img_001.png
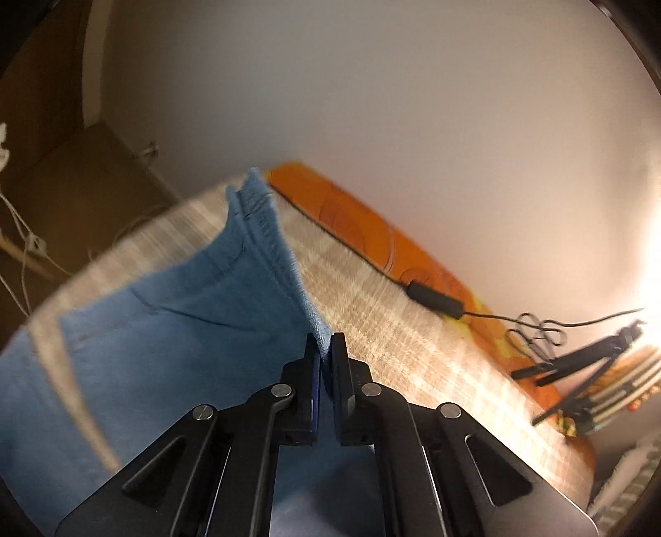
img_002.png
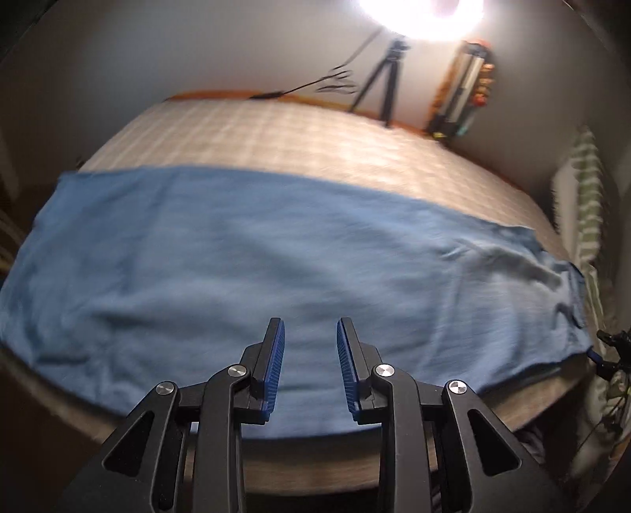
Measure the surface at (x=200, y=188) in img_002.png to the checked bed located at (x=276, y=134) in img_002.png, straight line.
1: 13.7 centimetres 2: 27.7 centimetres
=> 1: 13.7 centimetres
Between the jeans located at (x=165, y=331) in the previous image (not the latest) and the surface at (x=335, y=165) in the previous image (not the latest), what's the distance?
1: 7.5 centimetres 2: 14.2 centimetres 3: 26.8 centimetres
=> 3: 26.8 centimetres
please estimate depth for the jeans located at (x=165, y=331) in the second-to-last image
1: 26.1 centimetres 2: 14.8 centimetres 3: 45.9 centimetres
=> 2: 14.8 centimetres
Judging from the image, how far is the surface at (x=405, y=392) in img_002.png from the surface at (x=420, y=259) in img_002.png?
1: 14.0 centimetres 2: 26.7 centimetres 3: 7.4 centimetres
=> 1: 14.0 centimetres
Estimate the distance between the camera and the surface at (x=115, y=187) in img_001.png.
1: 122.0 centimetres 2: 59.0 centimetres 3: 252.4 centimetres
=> 2: 59.0 centimetres
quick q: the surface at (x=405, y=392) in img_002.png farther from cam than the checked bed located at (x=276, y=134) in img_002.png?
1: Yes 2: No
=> 2: No
